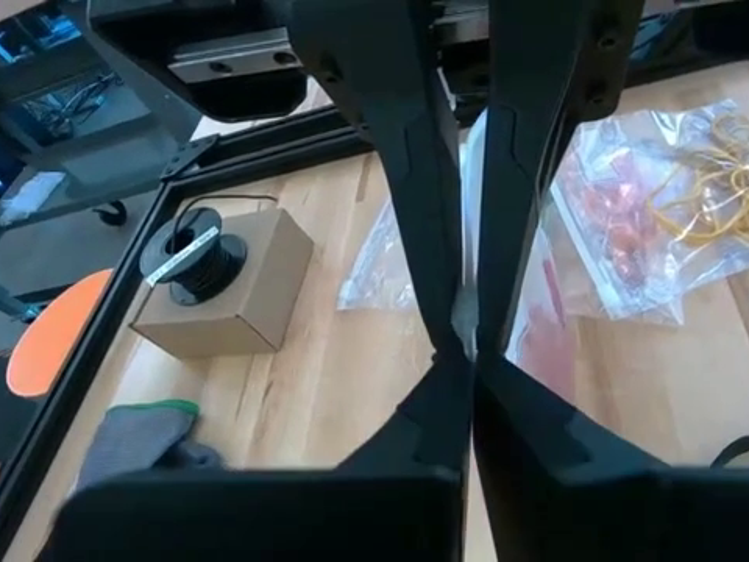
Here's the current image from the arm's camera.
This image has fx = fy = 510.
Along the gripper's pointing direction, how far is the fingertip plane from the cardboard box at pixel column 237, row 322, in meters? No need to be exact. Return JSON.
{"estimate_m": 0.23}
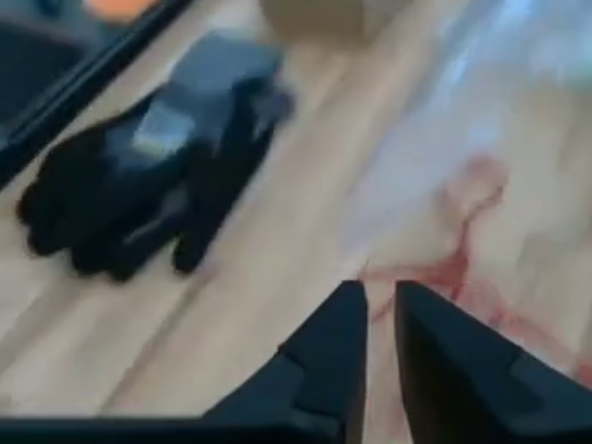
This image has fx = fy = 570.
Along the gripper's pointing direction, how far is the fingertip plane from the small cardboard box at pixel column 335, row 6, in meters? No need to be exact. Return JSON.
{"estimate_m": 0.38}
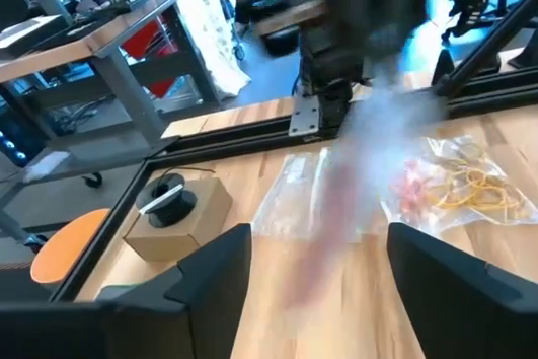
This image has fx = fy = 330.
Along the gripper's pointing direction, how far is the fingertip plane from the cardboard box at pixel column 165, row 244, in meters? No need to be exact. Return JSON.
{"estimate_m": 0.26}
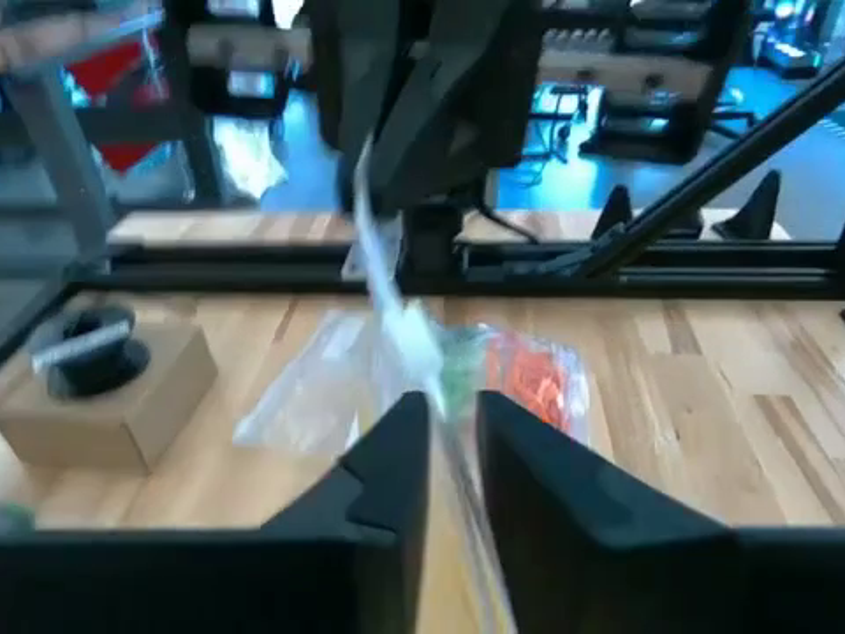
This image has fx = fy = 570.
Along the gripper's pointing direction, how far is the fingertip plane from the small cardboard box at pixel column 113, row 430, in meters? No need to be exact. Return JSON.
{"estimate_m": 0.22}
